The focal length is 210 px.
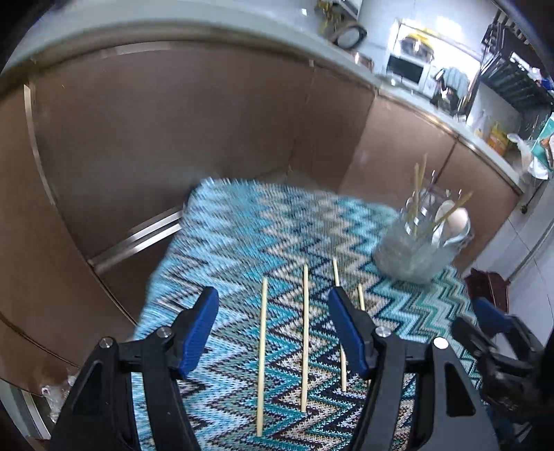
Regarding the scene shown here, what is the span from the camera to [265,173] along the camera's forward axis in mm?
538

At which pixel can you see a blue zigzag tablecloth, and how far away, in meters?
(243, 235), 0.317 meters

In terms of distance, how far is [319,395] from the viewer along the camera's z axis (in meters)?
0.17

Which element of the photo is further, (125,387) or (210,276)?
(210,276)

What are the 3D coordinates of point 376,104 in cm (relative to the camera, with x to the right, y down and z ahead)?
(49.4, -62.0, 79.8)

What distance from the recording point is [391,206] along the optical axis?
99.9 cm

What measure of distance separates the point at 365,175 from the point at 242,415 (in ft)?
3.71

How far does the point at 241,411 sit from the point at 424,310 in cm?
30.8

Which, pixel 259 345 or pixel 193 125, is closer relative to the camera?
pixel 259 345

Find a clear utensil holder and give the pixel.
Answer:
[412, 253]

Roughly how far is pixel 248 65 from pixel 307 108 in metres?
0.25

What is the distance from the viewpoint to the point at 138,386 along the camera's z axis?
0.457 ft

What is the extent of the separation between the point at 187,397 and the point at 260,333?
0.358ft

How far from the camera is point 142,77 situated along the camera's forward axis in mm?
175

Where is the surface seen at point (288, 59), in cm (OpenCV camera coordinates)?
(3.0, -35.9, 33.1)

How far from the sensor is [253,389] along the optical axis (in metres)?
0.17

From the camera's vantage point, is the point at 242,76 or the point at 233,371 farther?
the point at 242,76

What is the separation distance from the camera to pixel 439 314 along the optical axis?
0.27 m

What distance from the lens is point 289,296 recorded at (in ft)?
0.85
